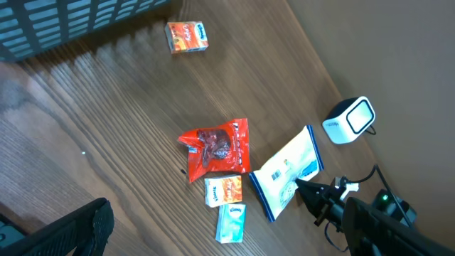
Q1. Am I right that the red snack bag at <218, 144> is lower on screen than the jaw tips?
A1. no

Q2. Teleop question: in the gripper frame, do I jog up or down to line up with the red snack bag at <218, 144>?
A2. down

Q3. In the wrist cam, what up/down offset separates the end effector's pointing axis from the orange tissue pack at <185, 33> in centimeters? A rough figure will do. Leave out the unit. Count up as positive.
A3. +4

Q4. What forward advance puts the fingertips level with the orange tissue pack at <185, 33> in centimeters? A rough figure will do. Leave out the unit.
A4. 40

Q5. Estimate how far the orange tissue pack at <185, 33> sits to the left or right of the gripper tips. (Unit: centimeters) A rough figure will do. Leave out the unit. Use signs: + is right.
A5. -8

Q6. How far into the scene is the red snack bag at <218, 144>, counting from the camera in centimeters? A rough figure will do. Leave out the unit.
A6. 43

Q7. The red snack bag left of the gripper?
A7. yes

